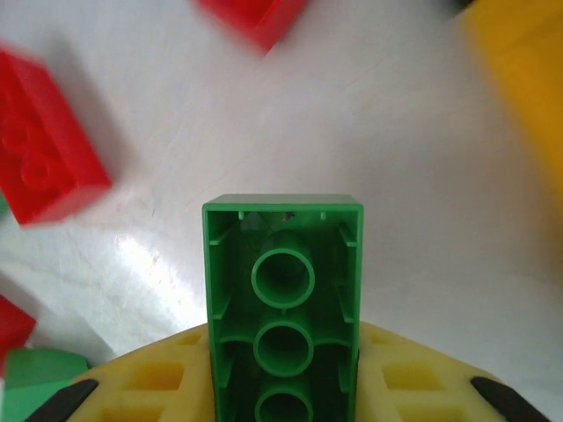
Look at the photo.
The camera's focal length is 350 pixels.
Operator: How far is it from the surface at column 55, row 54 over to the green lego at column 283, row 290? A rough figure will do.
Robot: about 0.15 metres
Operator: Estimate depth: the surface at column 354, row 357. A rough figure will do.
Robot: about 0.07 metres
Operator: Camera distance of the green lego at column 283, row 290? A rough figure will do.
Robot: about 0.07 metres
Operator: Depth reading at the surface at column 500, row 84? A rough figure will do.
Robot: about 0.09 metres
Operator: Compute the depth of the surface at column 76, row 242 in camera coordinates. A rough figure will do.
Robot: about 0.15 metres
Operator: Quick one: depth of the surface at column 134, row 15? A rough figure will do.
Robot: about 0.14 metres
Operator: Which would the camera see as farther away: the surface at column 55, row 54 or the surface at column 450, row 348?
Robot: the surface at column 55, row 54
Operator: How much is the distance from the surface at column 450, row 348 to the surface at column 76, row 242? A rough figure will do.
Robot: about 0.16 metres
